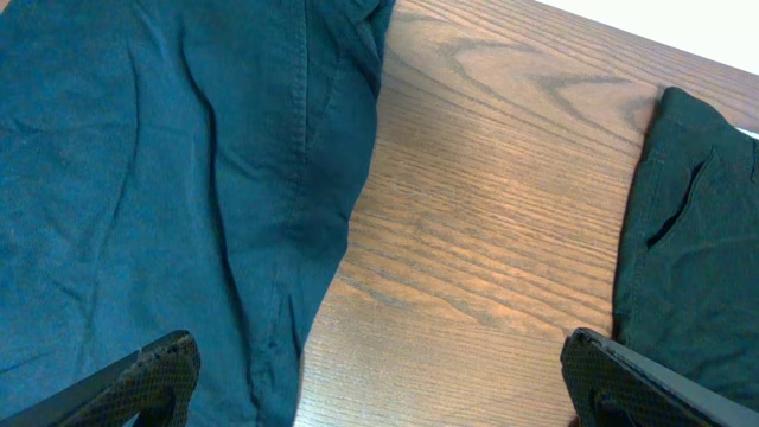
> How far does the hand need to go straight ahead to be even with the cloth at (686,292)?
Something like 22.8 cm.
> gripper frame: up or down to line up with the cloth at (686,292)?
In the gripper's frame, pointing straight at the cloth at (686,292) requires the gripper to move down.
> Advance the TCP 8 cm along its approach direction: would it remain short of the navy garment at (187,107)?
yes
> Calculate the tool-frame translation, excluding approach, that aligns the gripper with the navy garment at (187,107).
Move 12.7 cm to the left and 2.5 cm up.
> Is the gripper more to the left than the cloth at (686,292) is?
yes
